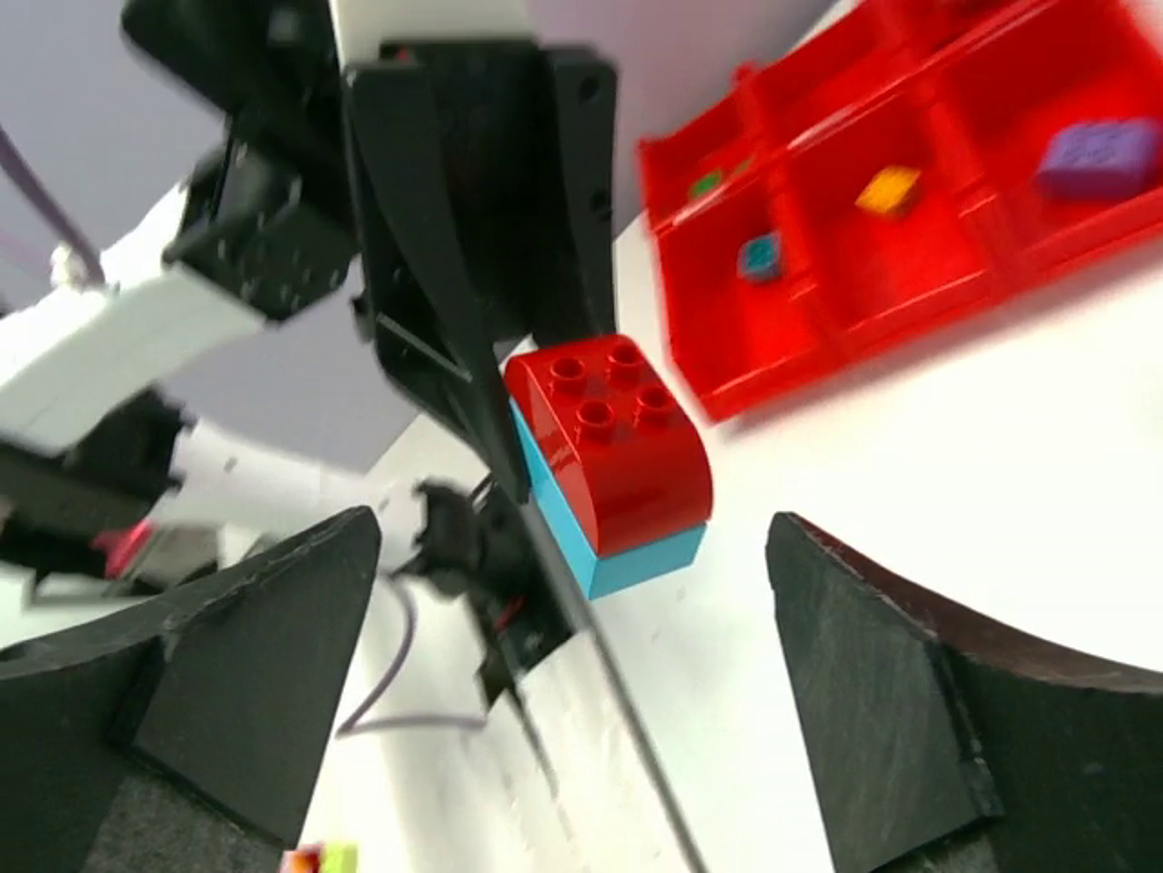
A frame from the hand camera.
Rotate this image 180 degrees: would the purple brick seen at (1109, 159) then appear lower than the cyan lego seen at (631, 568)? yes
Would a gripper moving from the yellow brick seen at (891, 191) to the purple brick seen at (1109, 159) need to go rightward in the frame? yes
When shrinking the frame from the left edge only, which survives the crop longest, the yellow brick seen at (891, 191) or the purple brick seen at (1109, 159)? the purple brick
Pulled directly away from the camera, would the yellow brick seen at (891, 191) lead the way ahead of the red lego seen at (620, 444)? yes
